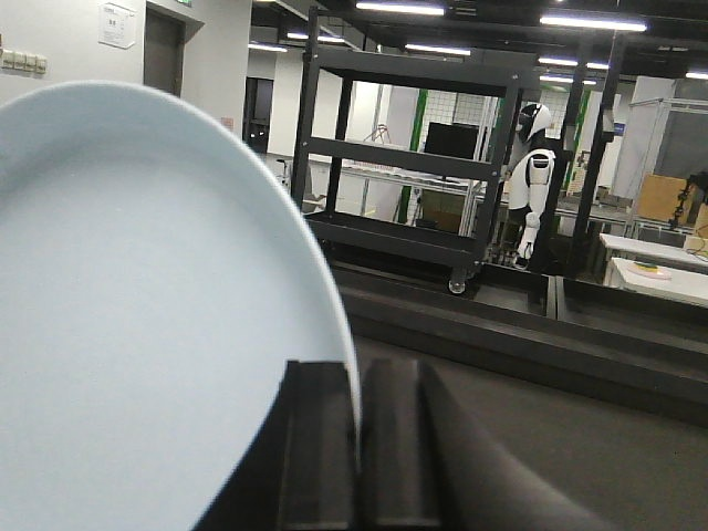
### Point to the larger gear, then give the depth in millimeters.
no larger gear in view

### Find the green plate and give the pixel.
no green plate visible

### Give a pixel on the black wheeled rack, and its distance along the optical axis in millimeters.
(x=409, y=160), 1882 mm

